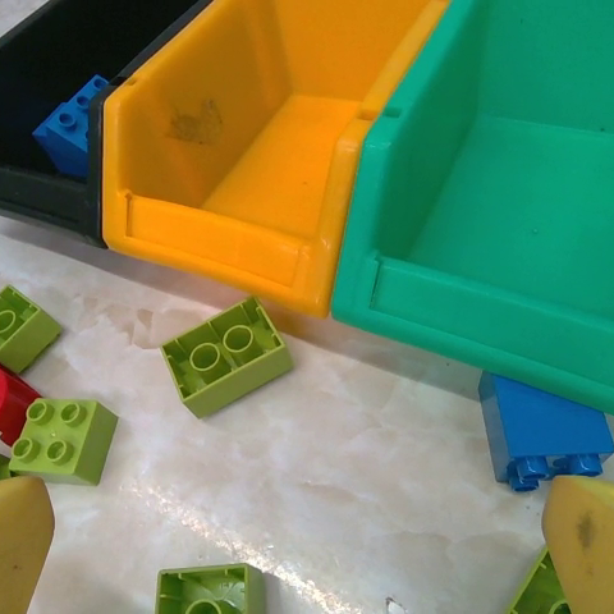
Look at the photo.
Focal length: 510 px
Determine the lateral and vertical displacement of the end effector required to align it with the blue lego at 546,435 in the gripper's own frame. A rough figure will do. 8 centimeters to the right, 3 centimeters down
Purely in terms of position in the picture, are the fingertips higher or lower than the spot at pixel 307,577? higher
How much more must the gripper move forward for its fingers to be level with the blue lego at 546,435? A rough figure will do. 6 centimeters
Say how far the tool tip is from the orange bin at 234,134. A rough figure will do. 24 centimeters
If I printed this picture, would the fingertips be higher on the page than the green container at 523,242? nope
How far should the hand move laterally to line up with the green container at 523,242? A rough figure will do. 11 centimeters to the right
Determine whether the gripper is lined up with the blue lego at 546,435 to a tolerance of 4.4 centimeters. nope
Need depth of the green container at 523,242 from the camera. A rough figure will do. 23 centimeters
